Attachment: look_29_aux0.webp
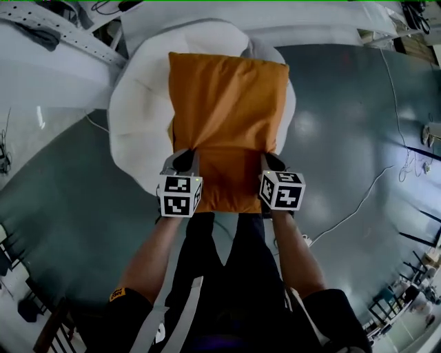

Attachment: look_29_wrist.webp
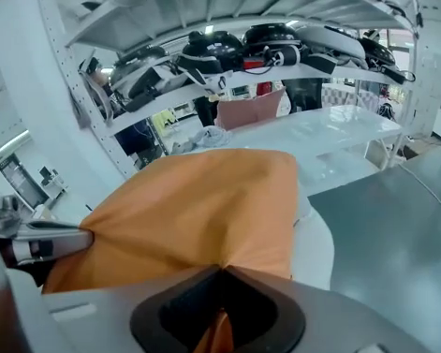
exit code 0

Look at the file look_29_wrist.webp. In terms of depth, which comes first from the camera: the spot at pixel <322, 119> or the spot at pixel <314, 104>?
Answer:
spot at pixel <322, 119>
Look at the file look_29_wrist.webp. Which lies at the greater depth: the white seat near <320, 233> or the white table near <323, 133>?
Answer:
white table
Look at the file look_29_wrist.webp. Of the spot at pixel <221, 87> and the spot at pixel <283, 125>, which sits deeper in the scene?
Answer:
spot at pixel <283, 125>
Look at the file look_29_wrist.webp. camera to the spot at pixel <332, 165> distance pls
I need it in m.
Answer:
1.102
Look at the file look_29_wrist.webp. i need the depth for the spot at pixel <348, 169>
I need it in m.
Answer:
1.008
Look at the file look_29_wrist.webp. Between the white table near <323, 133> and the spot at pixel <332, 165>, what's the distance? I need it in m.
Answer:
0.518
